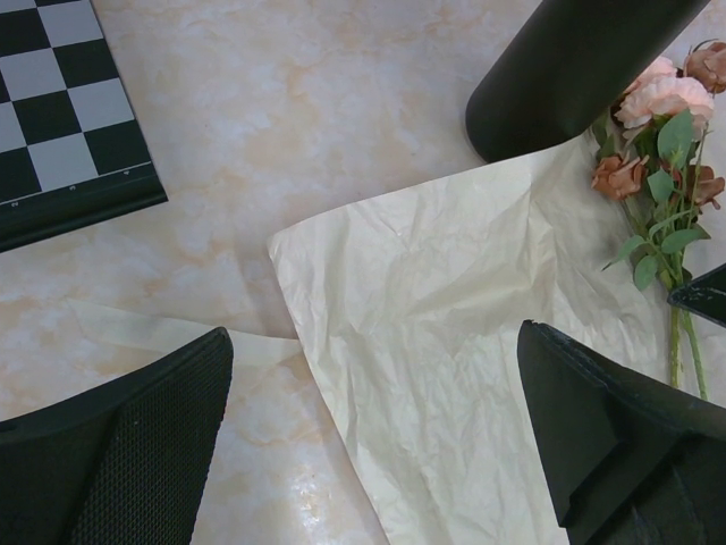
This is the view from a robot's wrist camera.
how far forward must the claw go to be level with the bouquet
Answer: 268 mm in the pointing direction.
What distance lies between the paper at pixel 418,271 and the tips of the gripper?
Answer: Something like 227 mm.
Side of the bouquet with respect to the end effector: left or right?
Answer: Right, that's it.
